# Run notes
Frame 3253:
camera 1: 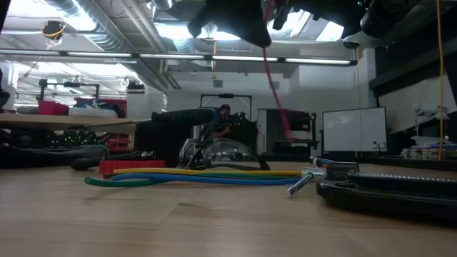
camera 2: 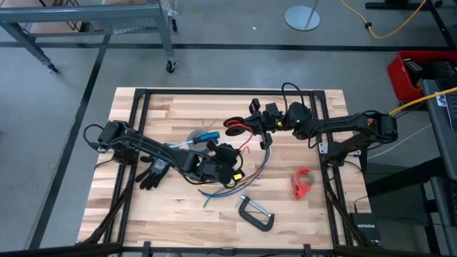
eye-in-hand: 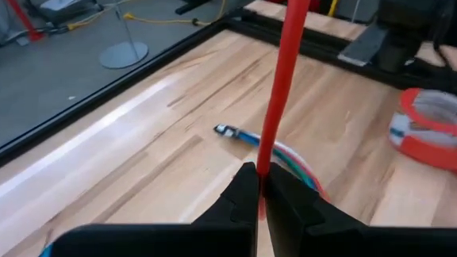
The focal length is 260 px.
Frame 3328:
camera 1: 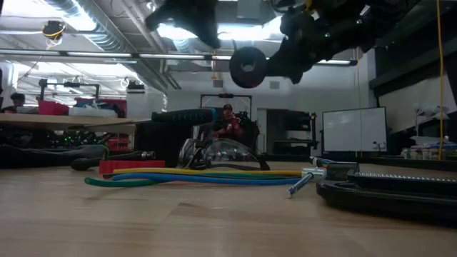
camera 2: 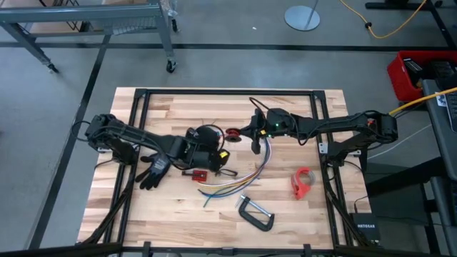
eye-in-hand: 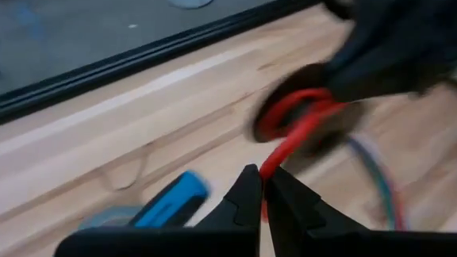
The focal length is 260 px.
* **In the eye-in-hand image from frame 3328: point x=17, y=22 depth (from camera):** 1.925 metres
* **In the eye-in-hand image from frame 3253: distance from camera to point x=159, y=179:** 0.344 metres
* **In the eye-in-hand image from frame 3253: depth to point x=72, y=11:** 2.806 metres
